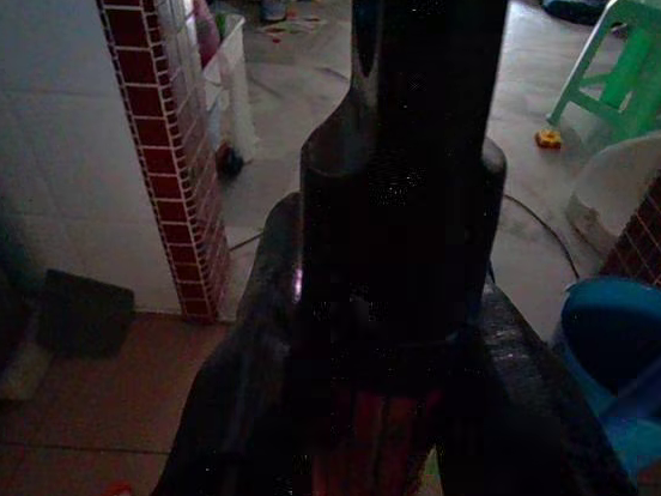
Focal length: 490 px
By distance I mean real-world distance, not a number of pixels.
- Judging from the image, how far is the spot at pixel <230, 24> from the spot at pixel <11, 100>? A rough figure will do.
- About 610 mm, straight-line.
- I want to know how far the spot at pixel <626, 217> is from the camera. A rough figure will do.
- About 1141 mm from the camera.
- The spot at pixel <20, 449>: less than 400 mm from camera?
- No
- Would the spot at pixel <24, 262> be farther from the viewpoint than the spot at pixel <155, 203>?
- Yes
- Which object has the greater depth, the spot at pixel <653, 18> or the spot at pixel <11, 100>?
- the spot at pixel <653, 18>
